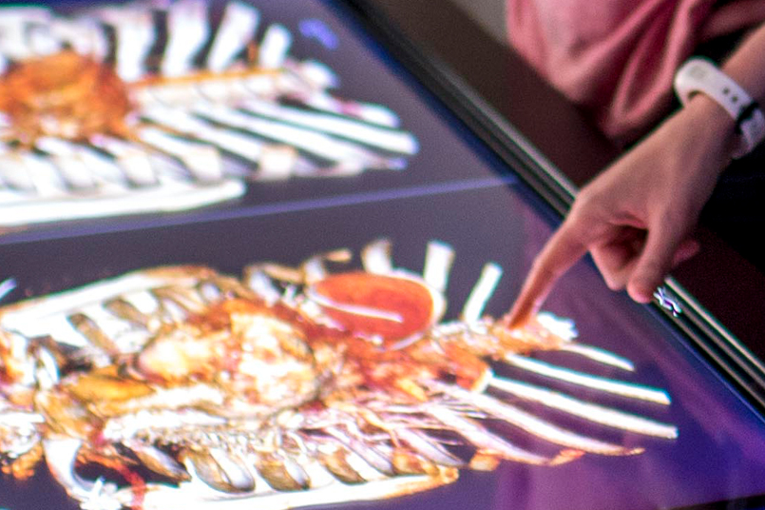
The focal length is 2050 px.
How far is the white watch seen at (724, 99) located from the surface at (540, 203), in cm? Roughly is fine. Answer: Looks like 17cm.
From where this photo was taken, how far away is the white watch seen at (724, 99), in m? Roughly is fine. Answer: Somewhere near 1.18m.
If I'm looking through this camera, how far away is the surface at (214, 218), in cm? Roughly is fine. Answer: Somewhere near 132cm.
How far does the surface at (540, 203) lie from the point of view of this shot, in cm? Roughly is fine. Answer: 132cm, roughly.
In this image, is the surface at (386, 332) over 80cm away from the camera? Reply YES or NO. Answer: YES
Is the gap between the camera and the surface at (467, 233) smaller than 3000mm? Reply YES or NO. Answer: YES
